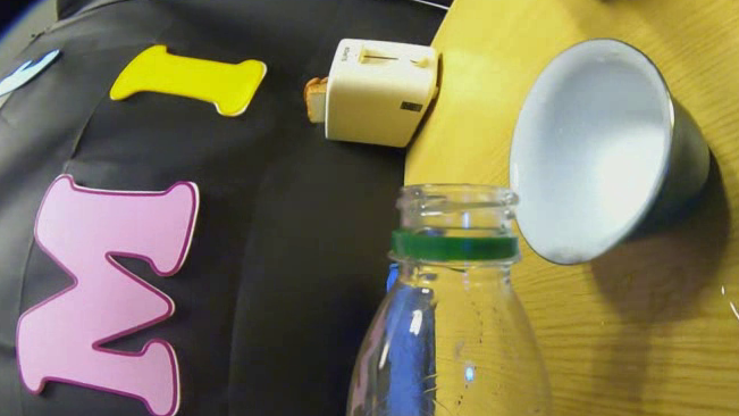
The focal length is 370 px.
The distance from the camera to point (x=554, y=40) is 22 cm.
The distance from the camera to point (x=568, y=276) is 17 cm.
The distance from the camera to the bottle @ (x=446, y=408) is 7 cm.
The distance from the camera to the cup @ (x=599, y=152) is 11 cm.
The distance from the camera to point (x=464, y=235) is 8 cm.
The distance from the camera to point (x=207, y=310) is 45 cm.
